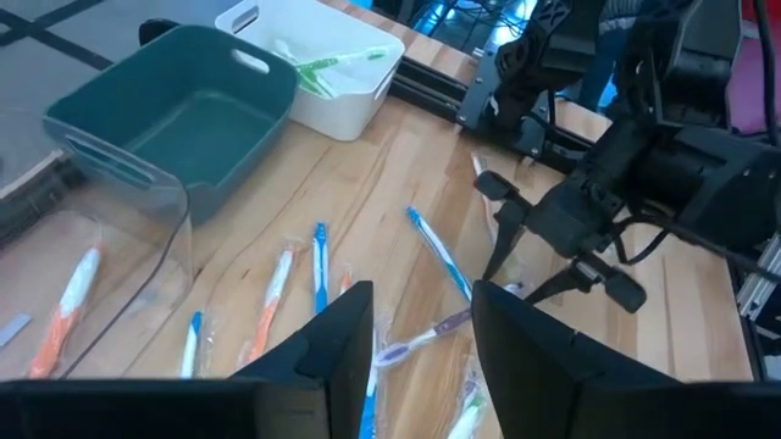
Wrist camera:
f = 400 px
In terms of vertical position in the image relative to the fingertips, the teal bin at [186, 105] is further up.
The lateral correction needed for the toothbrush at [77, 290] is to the left.
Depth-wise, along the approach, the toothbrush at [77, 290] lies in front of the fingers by 17.2 cm.
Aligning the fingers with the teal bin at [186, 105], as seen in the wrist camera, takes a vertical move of 2.9 cm up.
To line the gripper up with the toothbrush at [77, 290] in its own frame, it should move 25.8 cm left and 9.9 cm down.
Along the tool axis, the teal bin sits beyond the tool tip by 37.2 cm.
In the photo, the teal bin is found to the left of the gripper.
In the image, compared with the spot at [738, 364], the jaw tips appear higher.
